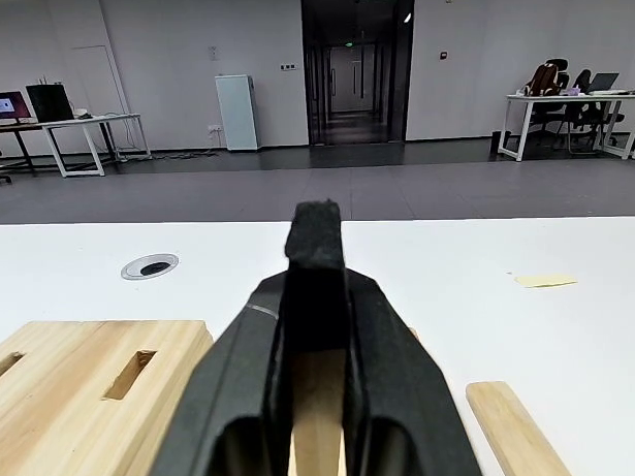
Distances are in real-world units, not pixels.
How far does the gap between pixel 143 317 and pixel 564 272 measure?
1.261ft

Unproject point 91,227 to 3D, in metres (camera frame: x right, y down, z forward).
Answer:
(-0.339, -0.015, 0.476)

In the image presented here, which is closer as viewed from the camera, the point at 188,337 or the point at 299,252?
the point at 299,252

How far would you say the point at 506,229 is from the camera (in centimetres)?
38.6

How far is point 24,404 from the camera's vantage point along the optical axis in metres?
0.158

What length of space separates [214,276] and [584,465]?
12.02 inches

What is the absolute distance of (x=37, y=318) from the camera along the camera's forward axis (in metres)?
0.272

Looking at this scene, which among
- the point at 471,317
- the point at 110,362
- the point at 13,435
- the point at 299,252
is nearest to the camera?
the point at 299,252

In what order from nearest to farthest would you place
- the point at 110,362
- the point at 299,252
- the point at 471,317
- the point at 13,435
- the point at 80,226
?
1. the point at 299,252
2. the point at 13,435
3. the point at 110,362
4. the point at 471,317
5. the point at 80,226

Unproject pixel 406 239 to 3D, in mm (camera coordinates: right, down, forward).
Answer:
(108, 2, 380)

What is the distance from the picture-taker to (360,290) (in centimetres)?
7.9

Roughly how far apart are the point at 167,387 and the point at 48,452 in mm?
53

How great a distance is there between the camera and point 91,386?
16.5cm

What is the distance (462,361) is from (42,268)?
0.445 metres

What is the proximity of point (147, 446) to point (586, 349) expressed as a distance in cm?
26.9

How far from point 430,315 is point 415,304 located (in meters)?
0.017

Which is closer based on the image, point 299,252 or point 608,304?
point 299,252

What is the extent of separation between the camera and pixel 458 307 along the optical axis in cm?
25.4

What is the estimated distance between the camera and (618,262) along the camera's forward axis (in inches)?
12.03

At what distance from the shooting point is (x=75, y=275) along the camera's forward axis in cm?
34.6

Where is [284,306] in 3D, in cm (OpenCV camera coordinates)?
(-0.8, 1.6, 7.3)

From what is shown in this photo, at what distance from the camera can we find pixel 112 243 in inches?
16.42

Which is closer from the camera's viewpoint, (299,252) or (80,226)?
(299,252)
